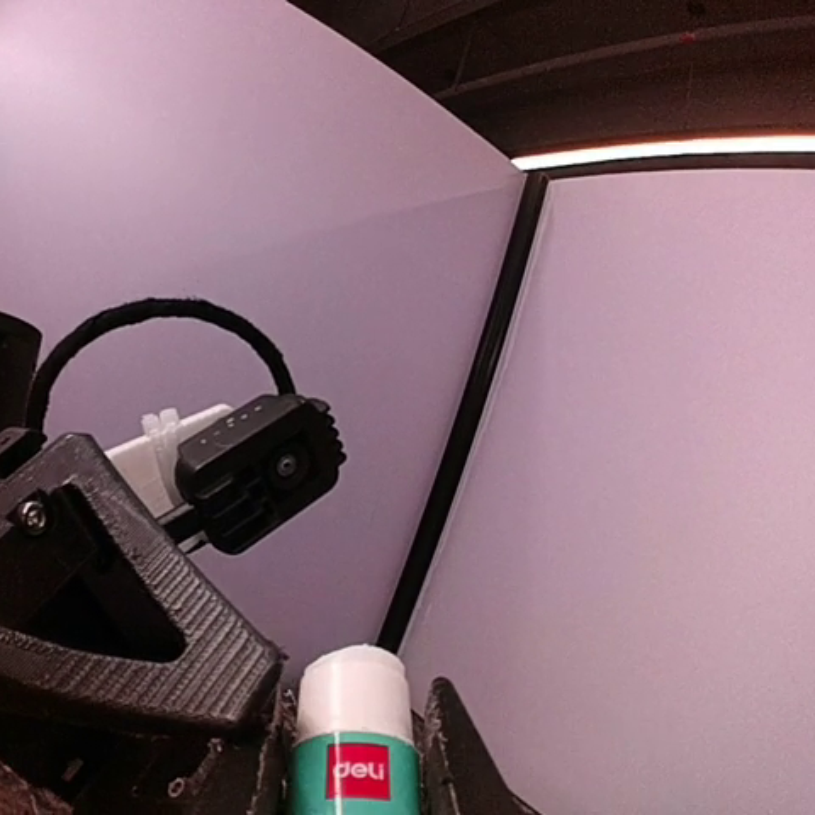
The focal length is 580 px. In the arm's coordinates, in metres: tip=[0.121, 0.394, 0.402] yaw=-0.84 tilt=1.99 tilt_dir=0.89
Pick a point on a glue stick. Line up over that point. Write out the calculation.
Glue stick: pixel (354, 759)
Going straight down, the gripper lands at: (353, 704)
Gap right in the image ≈ 0.000 m
Gap up in the image ≈ -0.021 m
Image right, in the arm's axes = (cos(yaw), sin(yaw)) = (cos(-0.84), sin(-0.84)) = (0.667, -0.745)
Image up, in the arm's axes = (-sin(yaw), cos(yaw)) = (0.745, 0.667)
Move = gap right × image right + gap up × image up = 0.000 × (0.667, -0.745) + (-0.021) × (0.745, 0.667) = (-0.016, -0.014) m
Target = tip + move = (0.121, 0.394) + (-0.016, -0.014) = (0.105, 0.380) m
Distance to move = √((-0.016)² + (-0.014)²) = 0.021 m
Lined up before the move (within 0.02 m)? 0.021 ≥ 0.02, so no
